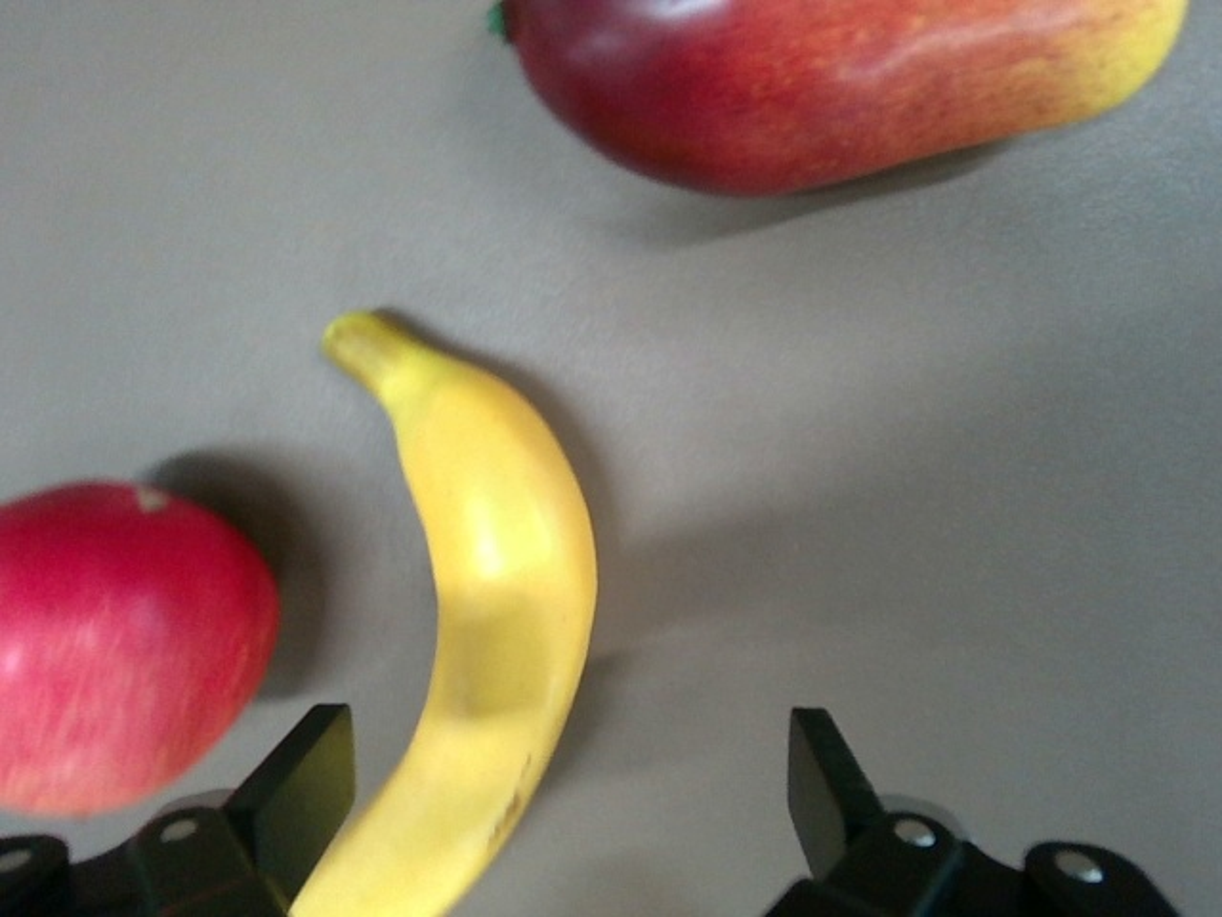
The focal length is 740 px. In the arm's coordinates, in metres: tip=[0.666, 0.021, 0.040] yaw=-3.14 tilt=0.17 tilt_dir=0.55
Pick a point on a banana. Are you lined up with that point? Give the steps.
Banana: at (485, 631)
Going straight down, the gripper lands at: (602, 660)
Offset right in the image: about -0.021 m
Offset up in the image: about 0.022 m
Image right, in the arm's axes = (cos(yaw), sin(yaw)) = (cos(-3.14), sin(-3.14)) = (-1.000, -0.002)
Image up, in the arm's axes = (-sin(yaw), cos(yaw)) = (0.002, -1.000)
Move = offset right * image right + offset up * image up = -0.021 * (-1.000, -0.002) + 0.022 * (0.002, -1.000) = (0.021, -0.022) m
New position = tip + move = (0.666, 0.021) + (0.021, -0.022) = (0.687, -0.001) m
Distance to move = sqrt(0.021^2 + (-0.022)^2) = 0.030 m
Lined up (within 0.02 m)? 0.030 >= 0.02, so no
